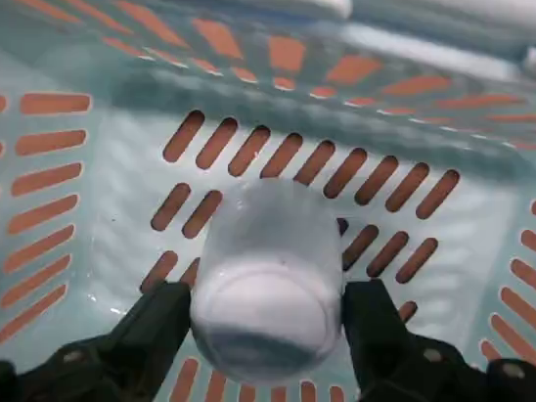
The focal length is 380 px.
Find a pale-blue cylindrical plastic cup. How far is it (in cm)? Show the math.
Position in the image: (263, 290)
Endpoints: (197, 274), (343, 287)
Size in the image = sqrt((343 - 197)^2 + (287 - 274)^2) = 147 px
Actual size ≈ 5.0 cm
Depth = focal length * actual size / size in the image = 380 * 5.0 / 147 = 12.9 cm
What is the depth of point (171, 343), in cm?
11.6
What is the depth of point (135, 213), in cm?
21.4
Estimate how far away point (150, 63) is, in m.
0.198
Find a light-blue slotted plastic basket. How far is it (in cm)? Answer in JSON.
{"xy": [67, 178], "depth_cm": 18.5}
